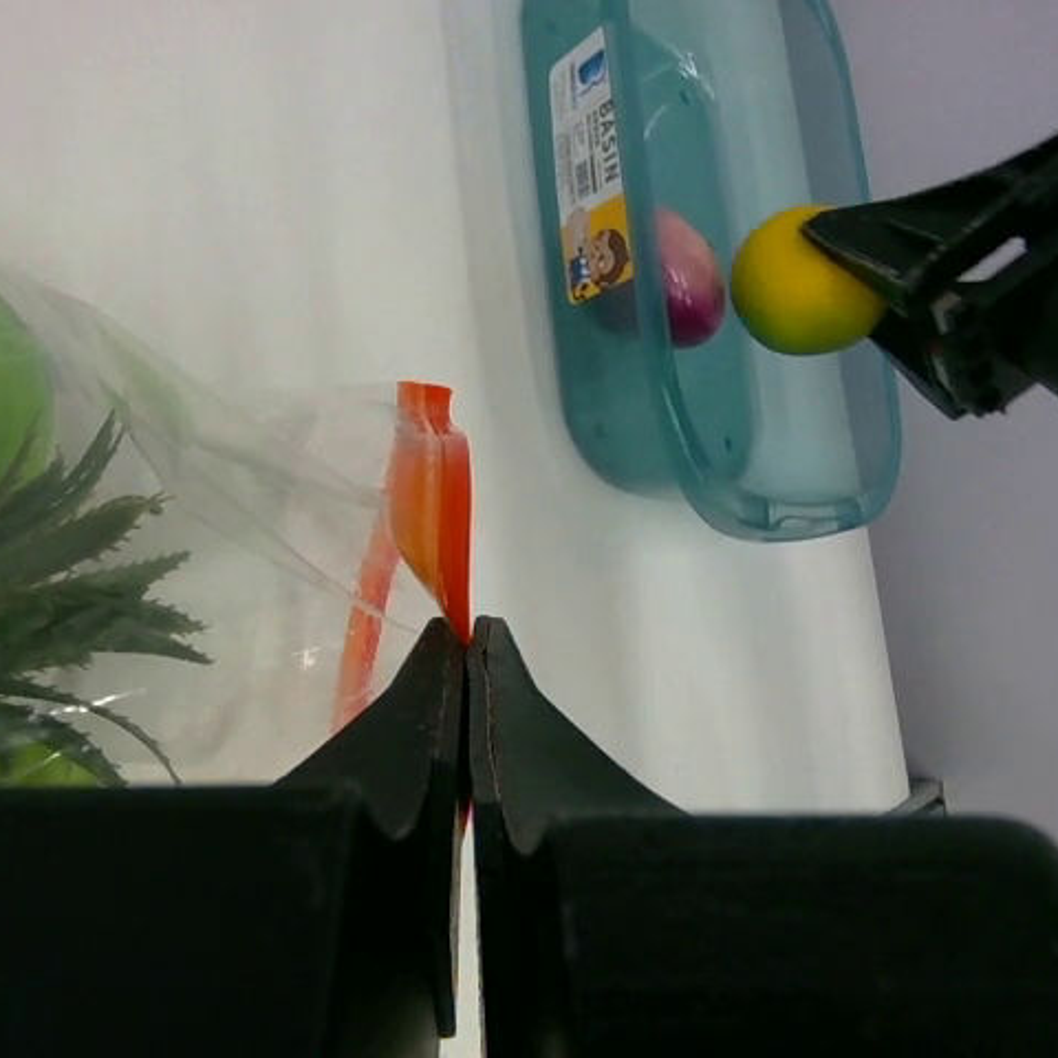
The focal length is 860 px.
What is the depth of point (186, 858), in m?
0.033
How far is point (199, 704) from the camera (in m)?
0.298
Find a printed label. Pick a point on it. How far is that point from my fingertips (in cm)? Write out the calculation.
Where the fingertips would meet: pixel (466, 641), depth ≈ 14.9 cm
Printed label: pixel (598, 254), depth ≈ 40.8 cm
Ahead = object depth - fingertip depth = 40.8 - 14.9 = 25.9 cm
Right of the fingertips ≈ 6.4 cm
Down from the fingertips ≈ -15.0 cm
Total distance = √(ahead² + right² + down²) = √(25.9² + 6.4² + (-15.0)²) = 30.6 cm
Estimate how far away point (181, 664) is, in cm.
29.5
